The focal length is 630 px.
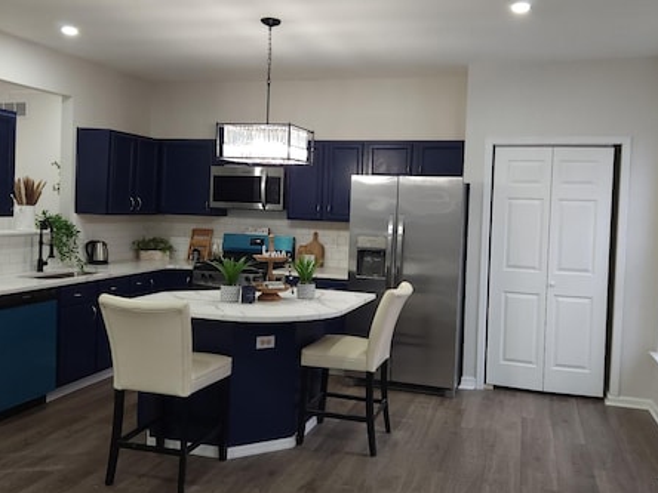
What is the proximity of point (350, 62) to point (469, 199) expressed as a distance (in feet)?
4.94

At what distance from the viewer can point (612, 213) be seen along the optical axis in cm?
486

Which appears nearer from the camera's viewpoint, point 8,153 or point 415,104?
point 8,153

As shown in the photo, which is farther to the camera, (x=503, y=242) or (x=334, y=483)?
(x=503, y=242)

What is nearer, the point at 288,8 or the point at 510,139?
the point at 288,8

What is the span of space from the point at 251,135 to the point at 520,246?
2429 millimetres

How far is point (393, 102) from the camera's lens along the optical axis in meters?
5.79

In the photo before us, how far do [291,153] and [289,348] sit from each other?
1191 mm

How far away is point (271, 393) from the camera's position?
12.3 ft

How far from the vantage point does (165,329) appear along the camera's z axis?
3.12 meters

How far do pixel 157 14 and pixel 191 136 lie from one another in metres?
2.40

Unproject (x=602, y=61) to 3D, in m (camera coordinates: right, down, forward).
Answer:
(2.09, -1.42, 4.73)

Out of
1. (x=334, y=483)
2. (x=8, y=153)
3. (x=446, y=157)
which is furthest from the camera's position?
(x=446, y=157)

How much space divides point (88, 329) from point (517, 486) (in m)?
3.30

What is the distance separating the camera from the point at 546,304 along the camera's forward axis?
5035 mm

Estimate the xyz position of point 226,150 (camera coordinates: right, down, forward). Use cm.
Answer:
(-64, -60, 398)

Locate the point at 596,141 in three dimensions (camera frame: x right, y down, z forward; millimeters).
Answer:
(2059, -809, 4775)

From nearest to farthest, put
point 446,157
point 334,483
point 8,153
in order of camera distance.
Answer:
point 334,483 → point 8,153 → point 446,157

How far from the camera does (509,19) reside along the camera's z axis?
3851mm

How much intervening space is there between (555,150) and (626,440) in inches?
86.2

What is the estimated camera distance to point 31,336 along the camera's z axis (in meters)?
4.36

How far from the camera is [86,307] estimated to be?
4897 mm

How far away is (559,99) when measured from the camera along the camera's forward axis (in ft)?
15.9
